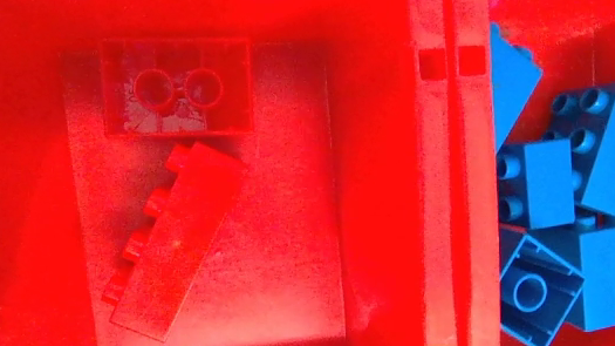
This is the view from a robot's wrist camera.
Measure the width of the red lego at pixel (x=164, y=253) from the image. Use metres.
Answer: Best guess: 0.020 m.
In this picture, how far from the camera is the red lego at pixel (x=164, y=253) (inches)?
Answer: Somewhere near 5.9 in.
